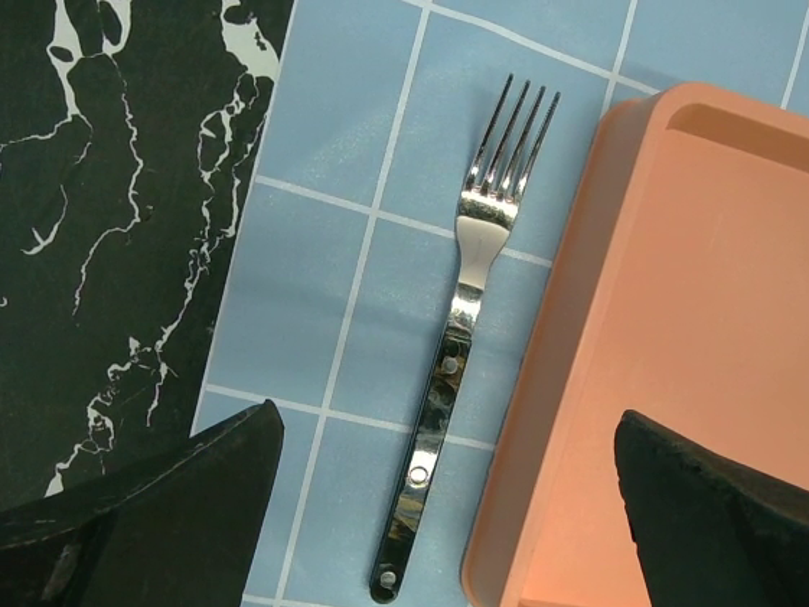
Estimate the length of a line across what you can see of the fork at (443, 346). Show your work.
True span ≈ 20.5 cm
Edges: (373, 565), (528, 87)
Span in the image = sqrt((528 - 373)^2 + (565 - 87)^2) = 503 px
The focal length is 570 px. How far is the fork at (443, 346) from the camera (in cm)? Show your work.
Distance from the camera = focal length * true span / span in the image = 570 * 20.5 / 503 = 23.2 cm
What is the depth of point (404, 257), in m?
0.23
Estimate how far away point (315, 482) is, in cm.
22.8
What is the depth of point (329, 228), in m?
0.22
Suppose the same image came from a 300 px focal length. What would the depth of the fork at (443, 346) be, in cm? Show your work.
Distance from the camera = focal length * true span / span in the image = 300 * 20.5 / 503 = 12.2 cm
